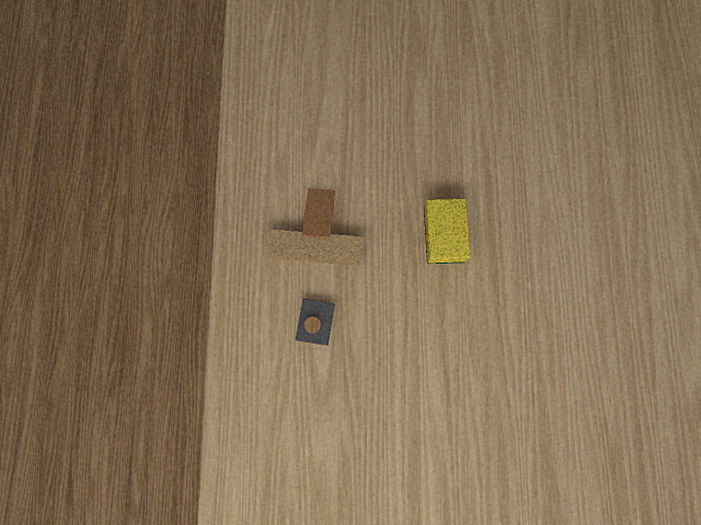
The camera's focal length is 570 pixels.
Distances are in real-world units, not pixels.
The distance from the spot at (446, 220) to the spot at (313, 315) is 24 centimetres.
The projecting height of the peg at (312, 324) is 1 centimetre.
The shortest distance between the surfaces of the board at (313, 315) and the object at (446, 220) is 15 centimetres.
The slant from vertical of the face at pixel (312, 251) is 90°.
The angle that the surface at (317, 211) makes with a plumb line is 73°.
